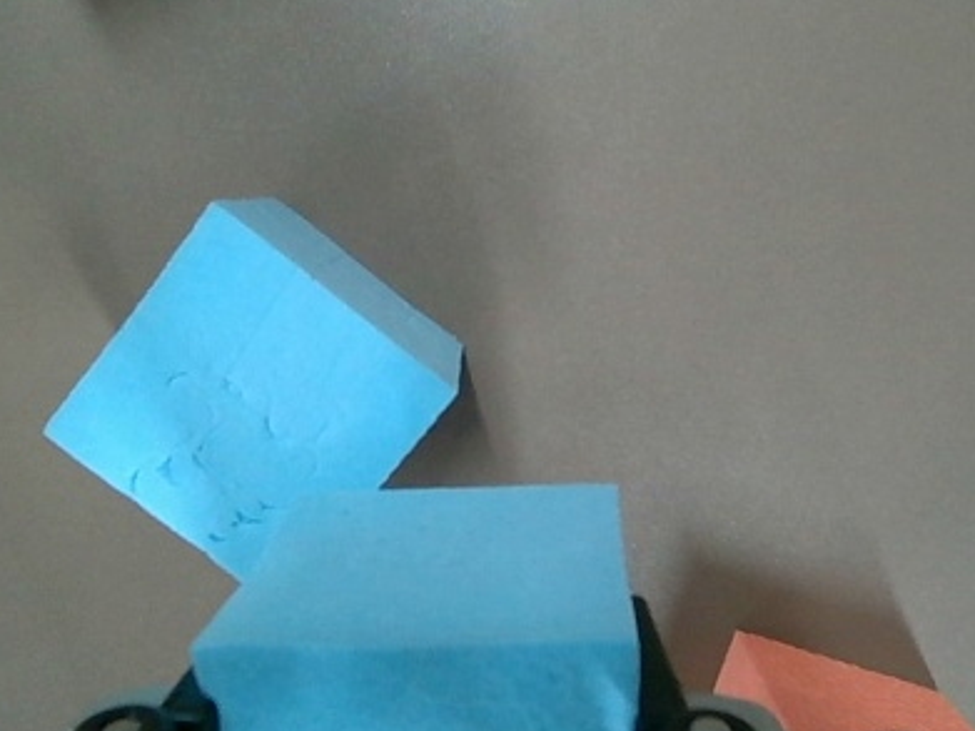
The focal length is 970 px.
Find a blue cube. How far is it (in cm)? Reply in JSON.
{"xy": [422, 702], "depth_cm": 11.9}
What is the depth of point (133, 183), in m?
0.246
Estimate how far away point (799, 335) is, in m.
0.252
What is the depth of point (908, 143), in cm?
24.6
